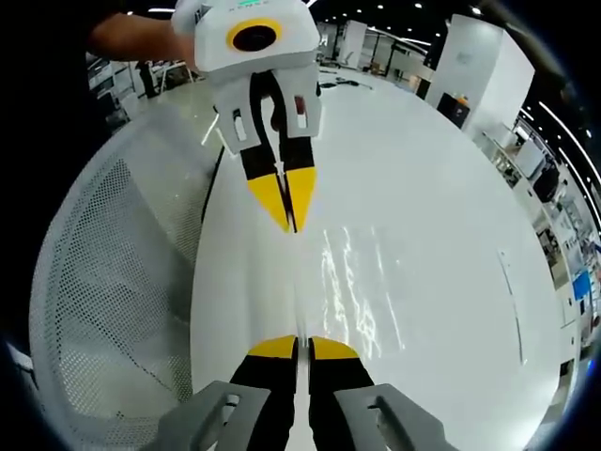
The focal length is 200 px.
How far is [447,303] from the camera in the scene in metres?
0.224

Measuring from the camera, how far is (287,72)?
0.109m

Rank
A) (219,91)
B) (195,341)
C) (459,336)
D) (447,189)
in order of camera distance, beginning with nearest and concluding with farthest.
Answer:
(219,91) → (195,341) → (459,336) → (447,189)

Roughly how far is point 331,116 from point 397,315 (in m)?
0.508

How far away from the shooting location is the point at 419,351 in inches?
7.40

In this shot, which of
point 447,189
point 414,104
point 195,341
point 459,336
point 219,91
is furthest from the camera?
point 414,104

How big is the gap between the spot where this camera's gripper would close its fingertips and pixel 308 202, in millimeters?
92

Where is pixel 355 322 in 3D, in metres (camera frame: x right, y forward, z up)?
(0.061, 0.204, -0.091)

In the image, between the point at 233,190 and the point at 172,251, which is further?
the point at 233,190

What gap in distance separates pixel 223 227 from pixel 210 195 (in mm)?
66

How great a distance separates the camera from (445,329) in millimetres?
204

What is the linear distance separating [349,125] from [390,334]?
486mm

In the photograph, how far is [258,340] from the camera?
0.183 m

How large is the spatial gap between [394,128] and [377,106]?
19.9cm

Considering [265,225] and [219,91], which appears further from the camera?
[265,225]

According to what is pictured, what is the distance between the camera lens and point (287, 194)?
0.157m

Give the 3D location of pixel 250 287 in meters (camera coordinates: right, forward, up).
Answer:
(-0.056, 0.211, -0.051)

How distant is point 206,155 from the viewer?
0.987 ft

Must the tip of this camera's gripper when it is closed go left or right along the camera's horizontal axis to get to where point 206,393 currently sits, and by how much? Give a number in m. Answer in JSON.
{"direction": "left", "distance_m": 0.044}

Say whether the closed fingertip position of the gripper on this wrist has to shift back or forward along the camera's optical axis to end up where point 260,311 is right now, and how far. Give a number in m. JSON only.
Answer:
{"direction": "forward", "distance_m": 0.071}

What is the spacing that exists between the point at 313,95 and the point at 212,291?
215 mm

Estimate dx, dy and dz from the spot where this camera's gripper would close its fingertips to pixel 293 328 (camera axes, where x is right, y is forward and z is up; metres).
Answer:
(-0.019, 0.067, -0.035)

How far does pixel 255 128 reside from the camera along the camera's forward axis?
132 mm

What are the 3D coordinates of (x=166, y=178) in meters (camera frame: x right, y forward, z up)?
(-0.190, 0.224, 0.090)

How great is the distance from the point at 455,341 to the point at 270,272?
0.920 ft

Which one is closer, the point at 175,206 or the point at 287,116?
the point at 287,116

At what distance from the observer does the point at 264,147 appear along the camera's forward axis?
0.458 ft
